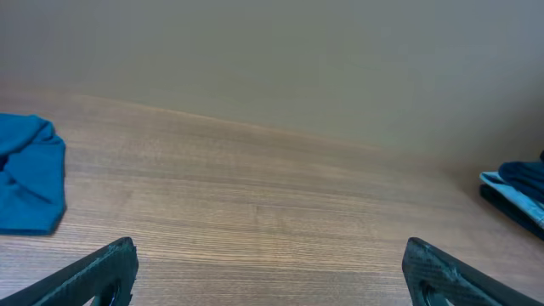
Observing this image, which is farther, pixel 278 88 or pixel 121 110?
pixel 278 88

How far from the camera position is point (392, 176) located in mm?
583

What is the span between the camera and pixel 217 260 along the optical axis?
0.297m

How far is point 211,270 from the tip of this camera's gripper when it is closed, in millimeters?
217

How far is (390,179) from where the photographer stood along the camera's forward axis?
22.38 inches

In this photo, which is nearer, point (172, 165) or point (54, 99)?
point (172, 165)

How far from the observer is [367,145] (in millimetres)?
702

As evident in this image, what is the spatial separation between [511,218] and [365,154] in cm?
31.3

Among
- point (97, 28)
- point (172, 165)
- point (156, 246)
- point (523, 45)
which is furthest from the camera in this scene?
point (523, 45)

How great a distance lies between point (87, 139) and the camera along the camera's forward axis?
1.393 ft

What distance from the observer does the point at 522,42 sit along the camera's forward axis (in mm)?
616

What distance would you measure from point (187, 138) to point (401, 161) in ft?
1.631

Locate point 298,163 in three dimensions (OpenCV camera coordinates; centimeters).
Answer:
(5.0, 1.9, 52.7)

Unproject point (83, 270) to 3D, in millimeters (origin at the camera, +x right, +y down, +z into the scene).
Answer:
(-48, 30, 69)

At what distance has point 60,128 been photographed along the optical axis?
0.431m

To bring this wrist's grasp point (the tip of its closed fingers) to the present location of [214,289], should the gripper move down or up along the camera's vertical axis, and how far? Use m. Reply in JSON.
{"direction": "down", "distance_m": 0.099}

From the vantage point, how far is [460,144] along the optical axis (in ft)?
2.457

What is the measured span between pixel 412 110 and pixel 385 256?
43.5cm

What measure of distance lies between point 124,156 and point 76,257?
7.17 inches

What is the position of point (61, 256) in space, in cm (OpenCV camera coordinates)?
(-19.9, 9.7, 25.7)

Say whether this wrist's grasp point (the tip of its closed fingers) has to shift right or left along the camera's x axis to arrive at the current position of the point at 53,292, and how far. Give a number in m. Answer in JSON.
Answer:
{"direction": "left", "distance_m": 0.048}

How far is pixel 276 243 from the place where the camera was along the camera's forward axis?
339 mm

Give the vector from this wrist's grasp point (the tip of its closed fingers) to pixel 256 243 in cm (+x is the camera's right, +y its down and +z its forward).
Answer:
(-1.9, 7.4, 23.6)

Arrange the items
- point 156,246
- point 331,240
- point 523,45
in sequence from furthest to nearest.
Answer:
1. point 523,45
2. point 331,240
3. point 156,246

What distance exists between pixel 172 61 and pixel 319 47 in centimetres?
29.8

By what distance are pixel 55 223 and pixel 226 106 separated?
389mm

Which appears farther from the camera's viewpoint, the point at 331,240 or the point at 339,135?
the point at 339,135
